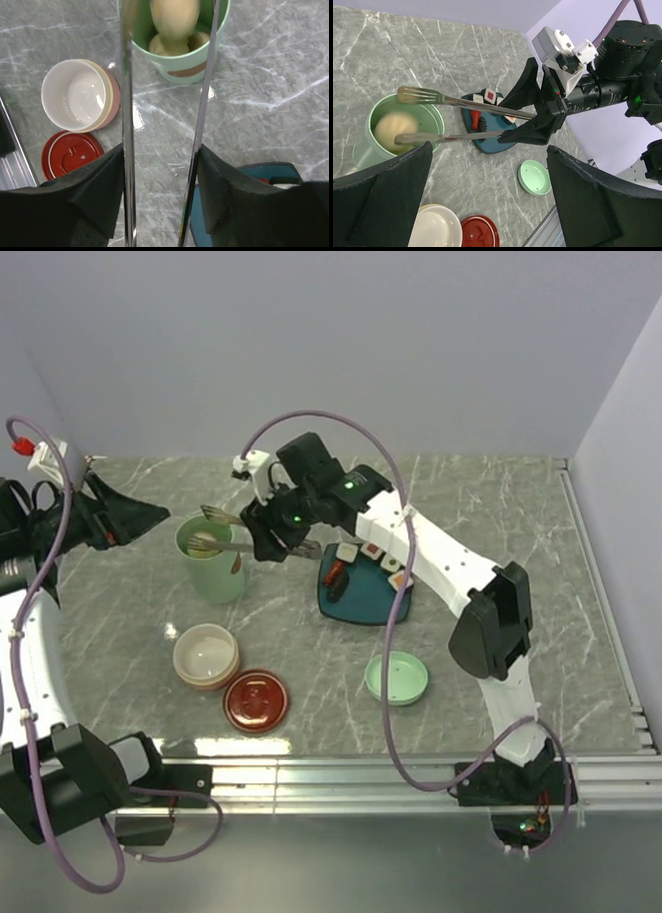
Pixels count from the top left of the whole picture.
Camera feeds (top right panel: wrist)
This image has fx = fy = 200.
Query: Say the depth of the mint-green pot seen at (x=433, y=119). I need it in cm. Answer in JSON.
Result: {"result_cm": 34.3}
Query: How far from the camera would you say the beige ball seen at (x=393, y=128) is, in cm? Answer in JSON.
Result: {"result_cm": 32.0}
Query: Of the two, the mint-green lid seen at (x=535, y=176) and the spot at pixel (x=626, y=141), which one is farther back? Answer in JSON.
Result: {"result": "spot at pixel (x=626, y=141)"}
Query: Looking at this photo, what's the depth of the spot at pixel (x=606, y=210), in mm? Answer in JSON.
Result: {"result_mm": 68}
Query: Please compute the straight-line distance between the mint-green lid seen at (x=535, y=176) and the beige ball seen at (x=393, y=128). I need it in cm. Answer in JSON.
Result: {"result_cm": 45.4}
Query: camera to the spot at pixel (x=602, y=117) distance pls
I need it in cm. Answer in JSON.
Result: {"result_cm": 89.2}
